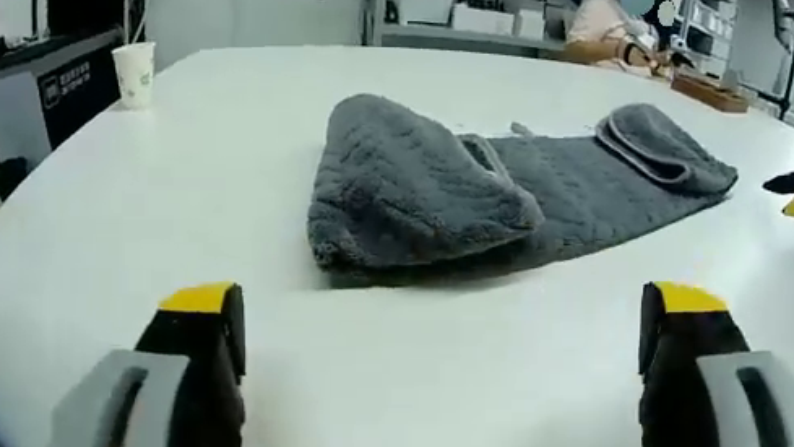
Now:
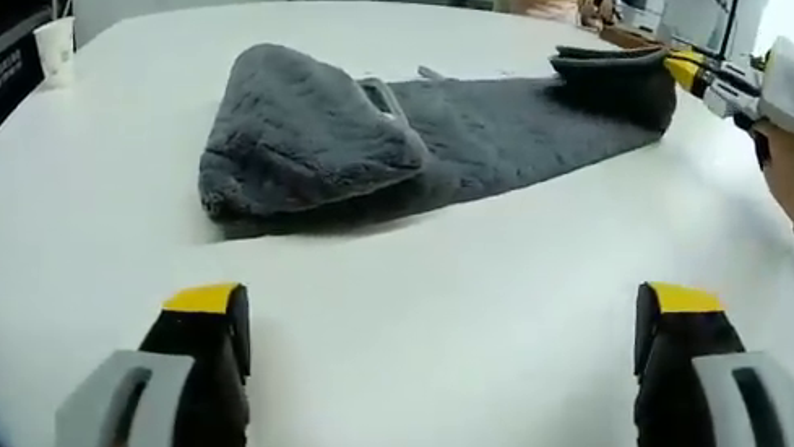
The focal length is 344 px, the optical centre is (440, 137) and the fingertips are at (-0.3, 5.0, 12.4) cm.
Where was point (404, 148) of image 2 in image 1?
[520, 210]
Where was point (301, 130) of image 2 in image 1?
[415, 187]
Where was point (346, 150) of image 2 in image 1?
[462, 208]
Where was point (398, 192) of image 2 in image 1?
[505, 249]
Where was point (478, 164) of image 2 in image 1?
[579, 224]
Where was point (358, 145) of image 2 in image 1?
[471, 204]
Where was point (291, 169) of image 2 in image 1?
[411, 226]
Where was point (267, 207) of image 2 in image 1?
[382, 260]
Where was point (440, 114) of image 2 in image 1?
[538, 172]
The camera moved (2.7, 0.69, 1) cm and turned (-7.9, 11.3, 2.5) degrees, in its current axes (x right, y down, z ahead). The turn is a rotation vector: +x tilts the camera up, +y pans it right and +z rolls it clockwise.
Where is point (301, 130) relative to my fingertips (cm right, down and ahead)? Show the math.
Same point in image 1: (415, 187)
Lens distortion: too large to triangulate
Depth ≈ 18.7 cm
Right of the camera ≈ -8.0 cm
Down from the camera ≈ -0.4 cm
Offset = (right, down, depth) - fingertips = (-8.0, -0.4, 18.7) - (-0.3, 5.0, 12.4) = (-7.7, -5.4, 6.3) cm
Would the fingertips close on that exact spot? no
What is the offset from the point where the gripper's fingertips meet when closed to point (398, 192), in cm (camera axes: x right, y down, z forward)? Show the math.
Same point in image 1: (505, 249)
Lens distortion: too large to triangulate
Depth ≈ 19.6 cm
Right of the camera = (x - centre x) × depth / focal length = (398 - 440) × 19.6 / 344 = -2.4 cm
Down from the camera = (y - centre y) × depth / focal length = (192 - 137) × 19.6 / 344 = 3.1 cm
Offset = (right, down, depth) - fingertips = (-2.4, 3.1, 19.6) - (-0.3, 5.0, 12.4) = (-2.1, -1.9, 7.2) cm
Would the fingertips close on that exact spot? no
